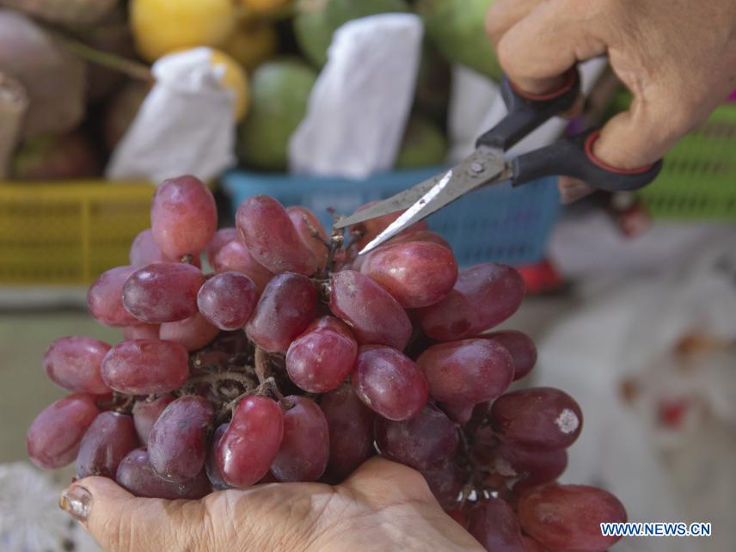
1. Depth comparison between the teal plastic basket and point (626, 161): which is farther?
the teal plastic basket
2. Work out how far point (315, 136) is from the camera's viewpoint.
~850 mm
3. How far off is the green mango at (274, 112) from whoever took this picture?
~869 mm
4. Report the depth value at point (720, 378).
~950 mm
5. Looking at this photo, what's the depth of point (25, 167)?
~846 mm
